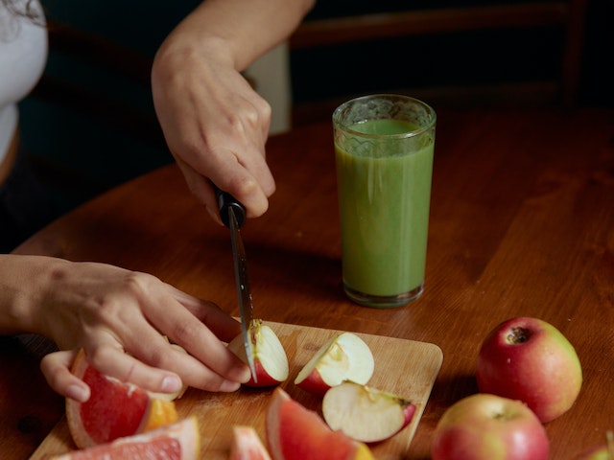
how long the apple slice near (x=366, y=412) is? -> 54 mm
Measure the tall drinking glass near (x=383, y=195) for me, longest side. -> 148 mm
Planning a pinch grasp on the apple slice near (x=366, y=412): how wide is it? -> 32 mm
In the real world, how wide is the whole red apple near (x=531, y=366)? -> 66 mm
is the tall drinking glass near (x=383, y=195) over 100 mm wide
Write 1 for yes and 0 for no. -> 0
What distance is the apple slice near (x=366, y=412) from the camera at? -> 771 mm
